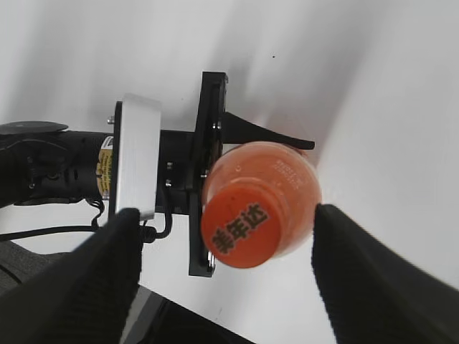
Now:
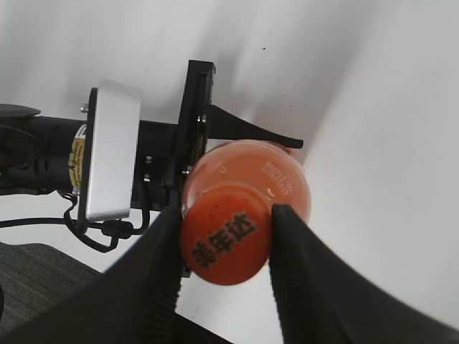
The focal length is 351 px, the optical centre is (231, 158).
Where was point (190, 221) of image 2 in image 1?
[209, 213]
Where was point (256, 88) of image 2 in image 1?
[268, 94]
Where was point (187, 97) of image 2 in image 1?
[203, 105]
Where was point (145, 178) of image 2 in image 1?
[166, 183]
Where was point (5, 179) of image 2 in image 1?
[38, 189]
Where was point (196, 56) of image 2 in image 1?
[209, 67]
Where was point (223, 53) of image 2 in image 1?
[234, 63]
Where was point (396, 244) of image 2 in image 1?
[413, 240]
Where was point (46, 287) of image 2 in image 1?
hidden
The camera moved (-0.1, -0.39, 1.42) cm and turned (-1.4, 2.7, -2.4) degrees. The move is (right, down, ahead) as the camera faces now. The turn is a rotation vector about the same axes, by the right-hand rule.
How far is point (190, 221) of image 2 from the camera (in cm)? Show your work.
In image 1: (209, 213)
Lens distortion: small
Corrected for the turn = (209, 213) rotated by (1.4, -2.7, 2.4) degrees = (190, 203)
Parallax in y = 203 - 221 = -18 px
Pixels from centre = 203 - 158 = 45 px
Depth = (focal length * move down - pixels from centre * move ahead) / parallax = (351 * (-0.39) - 45 * 1.42) / (-18) = (-136.89 - 63.9) / (-18) = -200.79 / (-18) = 11.2 cm
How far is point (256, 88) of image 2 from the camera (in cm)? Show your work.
In image 1: (268, 94)
Lens distortion: small
Corrected for the turn = (268, 94) rotated by (1.4, -2.7, 2.4) degrees = (254, 87)
Parallax in x = 254 - 256 = -2 px, too small to triangulate
Depth by eye: about 34.0 cm
